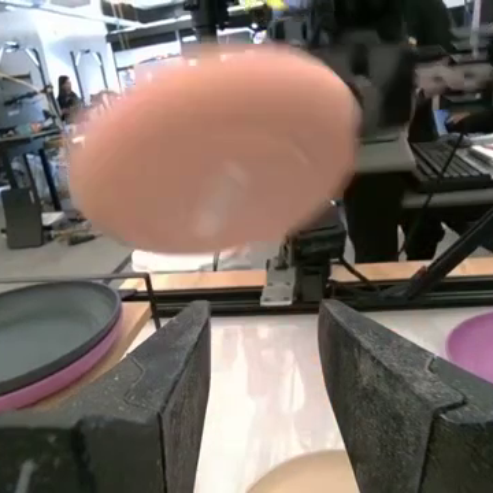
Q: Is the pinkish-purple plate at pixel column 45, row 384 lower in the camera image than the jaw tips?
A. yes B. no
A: A
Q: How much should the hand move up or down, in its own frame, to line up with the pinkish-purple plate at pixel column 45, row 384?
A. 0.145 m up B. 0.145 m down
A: B
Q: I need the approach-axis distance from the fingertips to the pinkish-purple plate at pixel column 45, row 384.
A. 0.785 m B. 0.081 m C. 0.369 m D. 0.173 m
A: D
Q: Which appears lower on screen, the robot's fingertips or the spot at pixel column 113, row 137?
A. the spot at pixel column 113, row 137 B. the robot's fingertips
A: B
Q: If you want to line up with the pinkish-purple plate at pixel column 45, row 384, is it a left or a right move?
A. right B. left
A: B
